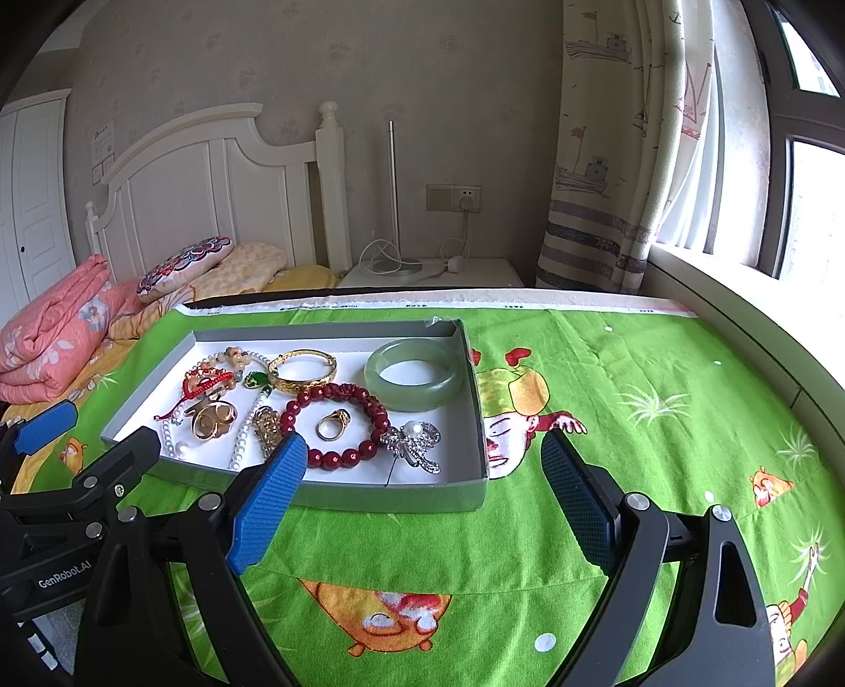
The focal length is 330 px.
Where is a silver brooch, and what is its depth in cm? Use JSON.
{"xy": [409, 442], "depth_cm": 18.4}
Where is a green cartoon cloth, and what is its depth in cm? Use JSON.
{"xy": [488, 595], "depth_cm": 12.1}
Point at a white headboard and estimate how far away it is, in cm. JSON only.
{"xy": [204, 175], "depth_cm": 87.6}
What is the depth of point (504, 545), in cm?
14.4
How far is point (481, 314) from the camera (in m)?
0.37
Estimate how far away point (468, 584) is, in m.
0.13
